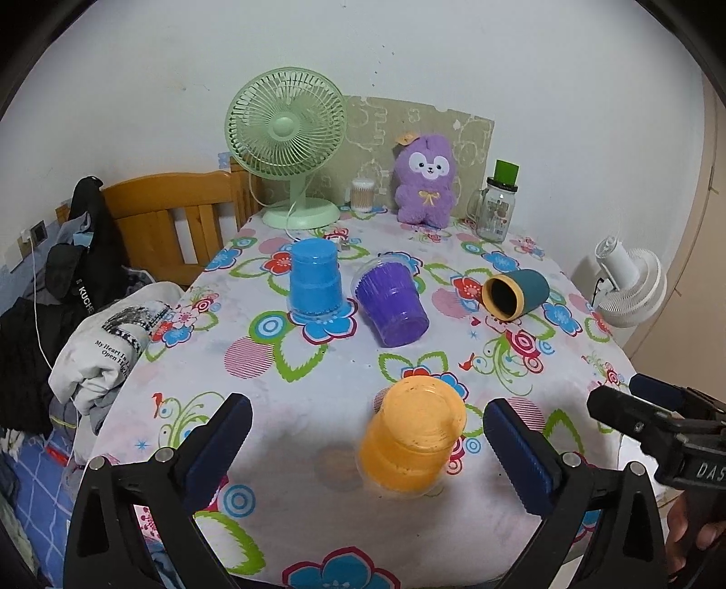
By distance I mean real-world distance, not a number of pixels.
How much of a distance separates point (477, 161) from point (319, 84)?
0.432 meters

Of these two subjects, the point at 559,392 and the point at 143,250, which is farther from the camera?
the point at 143,250

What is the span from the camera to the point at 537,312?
1.231ft

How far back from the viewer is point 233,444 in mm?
88

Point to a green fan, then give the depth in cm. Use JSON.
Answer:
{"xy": [288, 145], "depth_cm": 39.0}

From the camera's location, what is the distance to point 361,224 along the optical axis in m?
0.571

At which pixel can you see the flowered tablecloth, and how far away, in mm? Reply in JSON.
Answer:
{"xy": [318, 376], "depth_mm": 267}

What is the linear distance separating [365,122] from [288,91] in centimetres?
25.2

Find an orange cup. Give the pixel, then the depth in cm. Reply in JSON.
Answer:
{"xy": [411, 446], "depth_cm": 14.2}

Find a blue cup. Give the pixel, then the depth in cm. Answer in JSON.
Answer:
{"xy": [316, 279], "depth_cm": 30.4}

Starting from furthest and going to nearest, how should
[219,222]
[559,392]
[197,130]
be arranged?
[219,222] → [197,130] → [559,392]

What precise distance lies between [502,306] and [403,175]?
366mm

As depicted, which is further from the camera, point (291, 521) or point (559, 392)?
point (559, 392)

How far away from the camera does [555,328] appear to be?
1.144 ft

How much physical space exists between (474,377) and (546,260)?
0.448 metres

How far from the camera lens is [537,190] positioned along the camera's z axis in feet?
2.002

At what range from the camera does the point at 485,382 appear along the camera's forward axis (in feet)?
0.890

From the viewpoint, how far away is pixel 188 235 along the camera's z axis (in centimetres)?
69.0

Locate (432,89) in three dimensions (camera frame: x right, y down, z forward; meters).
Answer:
(0.154, -0.522, 0.471)

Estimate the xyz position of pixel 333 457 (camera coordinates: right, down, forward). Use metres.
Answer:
(-0.026, 0.115, 0.203)

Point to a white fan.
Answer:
(631, 281)

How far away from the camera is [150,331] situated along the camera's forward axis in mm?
418

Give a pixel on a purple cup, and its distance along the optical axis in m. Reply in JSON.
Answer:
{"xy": [393, 301], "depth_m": 0.281}
